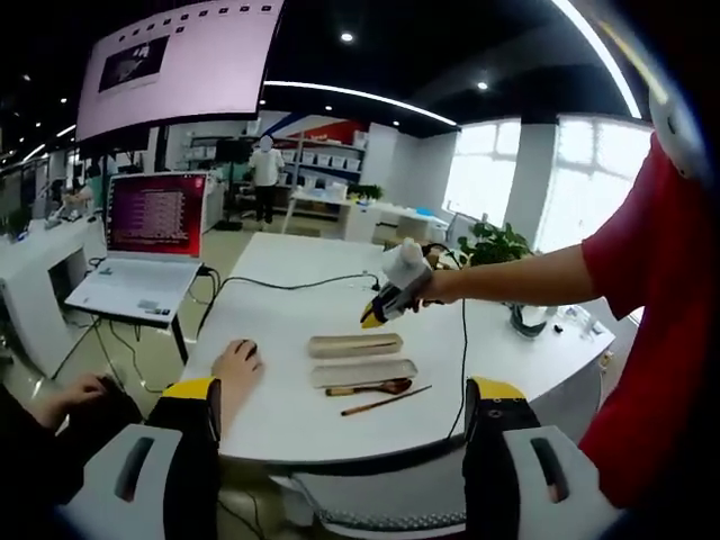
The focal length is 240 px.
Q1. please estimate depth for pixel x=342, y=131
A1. The distance from the camera to pixel x=342, y=131 is 18.4 ft.

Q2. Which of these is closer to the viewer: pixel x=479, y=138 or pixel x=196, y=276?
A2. Comparing pixel x=479, y=138 and pixel x=196, y=276, the smaller distance from the camera belongs to pixel x=196, y=276.

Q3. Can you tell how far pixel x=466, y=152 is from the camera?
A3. The z-distance from the camera to pixel x=466, y=152 is 13.1 ft.

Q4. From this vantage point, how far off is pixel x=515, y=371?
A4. By my estimate, pixel x=515, y=371 is 1.8 ft from the camera.

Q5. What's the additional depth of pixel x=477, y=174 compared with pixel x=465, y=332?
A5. The front-to-back separation from pixel x=465, y=332 back to pixel x=477, y=174 is 9.8 ft.

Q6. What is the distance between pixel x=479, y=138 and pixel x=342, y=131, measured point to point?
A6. As the crow flies, pixel x=479, y=138 to pixel x=342, y=131 is 11.9 ft.

